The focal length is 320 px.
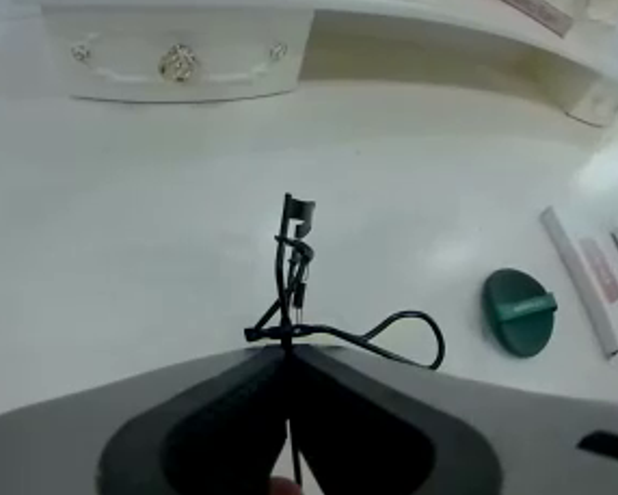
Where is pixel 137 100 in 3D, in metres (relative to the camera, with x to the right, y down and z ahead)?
(-0.116, -0.096, 0.187)

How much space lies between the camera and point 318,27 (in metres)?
0.28

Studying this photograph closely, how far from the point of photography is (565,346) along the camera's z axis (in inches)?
7.24

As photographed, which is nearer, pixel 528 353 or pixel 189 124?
pixel 528 353

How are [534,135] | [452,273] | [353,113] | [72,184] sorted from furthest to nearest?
[534,135]
[353,113]
[452,273]
[72,184]

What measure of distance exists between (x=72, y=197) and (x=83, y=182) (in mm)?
11

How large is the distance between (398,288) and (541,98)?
383 mm

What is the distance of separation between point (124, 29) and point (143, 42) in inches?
0.53

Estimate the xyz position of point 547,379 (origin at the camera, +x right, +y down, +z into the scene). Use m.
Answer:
(0.141, 0.082, 0.171)

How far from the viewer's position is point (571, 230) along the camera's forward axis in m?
0.22

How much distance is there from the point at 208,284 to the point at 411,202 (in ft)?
0.45

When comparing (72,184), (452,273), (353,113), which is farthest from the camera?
(353,113)

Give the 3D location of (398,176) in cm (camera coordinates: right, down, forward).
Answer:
(6.2, -4.8, 21.7)

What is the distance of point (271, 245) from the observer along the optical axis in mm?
170

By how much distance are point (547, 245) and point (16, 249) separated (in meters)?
0.34

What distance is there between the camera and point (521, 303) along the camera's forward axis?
17.6 cm

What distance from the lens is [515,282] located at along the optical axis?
0.19 m

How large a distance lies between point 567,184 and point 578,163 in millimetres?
61

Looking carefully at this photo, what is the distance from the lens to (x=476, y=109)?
11.50 inches

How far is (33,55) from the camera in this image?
0.622ft

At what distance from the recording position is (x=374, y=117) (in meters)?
0.24

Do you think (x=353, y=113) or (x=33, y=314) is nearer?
(x=33, y=314)

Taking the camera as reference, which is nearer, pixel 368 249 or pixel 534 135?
pixel 368 249
